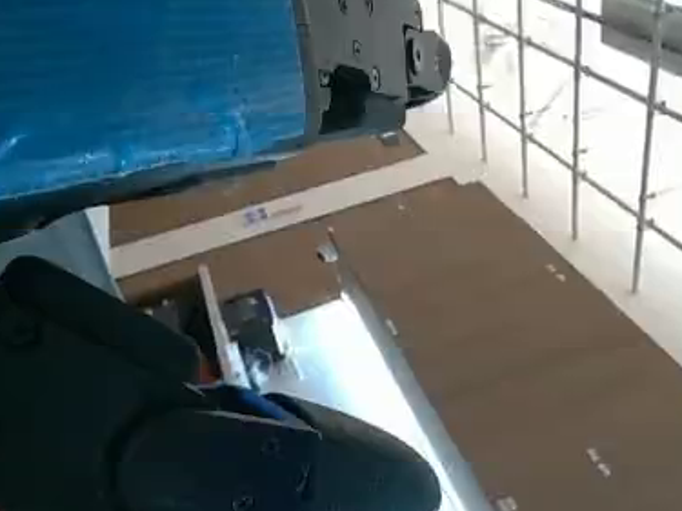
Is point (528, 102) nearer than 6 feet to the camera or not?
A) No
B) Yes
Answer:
A
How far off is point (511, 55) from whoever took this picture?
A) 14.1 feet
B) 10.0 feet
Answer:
A
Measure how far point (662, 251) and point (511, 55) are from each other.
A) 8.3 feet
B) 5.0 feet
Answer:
B
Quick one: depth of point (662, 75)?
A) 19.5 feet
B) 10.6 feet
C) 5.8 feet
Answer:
B
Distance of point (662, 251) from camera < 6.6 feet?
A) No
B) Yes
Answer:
A
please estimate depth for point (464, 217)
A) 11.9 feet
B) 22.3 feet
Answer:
A
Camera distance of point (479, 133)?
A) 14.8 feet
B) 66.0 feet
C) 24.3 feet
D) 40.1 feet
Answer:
A
